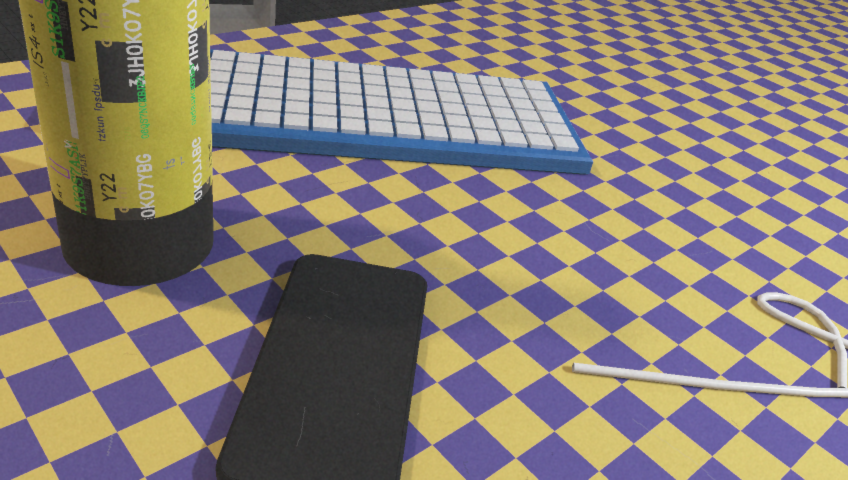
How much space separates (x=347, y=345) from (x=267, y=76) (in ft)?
0.89

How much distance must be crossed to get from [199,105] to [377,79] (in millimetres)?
246

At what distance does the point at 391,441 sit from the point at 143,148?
0.545ft

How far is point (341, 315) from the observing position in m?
0.36

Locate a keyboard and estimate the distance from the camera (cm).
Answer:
[389,114], 52.1 cm

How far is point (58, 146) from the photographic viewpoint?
32.5 centimetres

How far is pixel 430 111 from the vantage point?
535mm

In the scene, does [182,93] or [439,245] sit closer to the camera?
[182,93]

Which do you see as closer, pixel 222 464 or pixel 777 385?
pixel 222 464

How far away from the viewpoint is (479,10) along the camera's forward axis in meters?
0.79

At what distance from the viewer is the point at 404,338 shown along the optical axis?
1.156 feet

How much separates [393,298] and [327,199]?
105 mm

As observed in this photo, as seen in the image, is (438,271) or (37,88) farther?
(438,271)

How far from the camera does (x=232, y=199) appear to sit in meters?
0.44

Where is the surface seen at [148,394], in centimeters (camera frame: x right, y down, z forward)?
(-11.7, 6.6, 31.3)

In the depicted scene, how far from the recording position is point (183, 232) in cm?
36.3

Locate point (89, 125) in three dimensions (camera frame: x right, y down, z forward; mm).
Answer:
(-142, -49, 312)

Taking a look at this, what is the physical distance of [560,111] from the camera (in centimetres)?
57.6
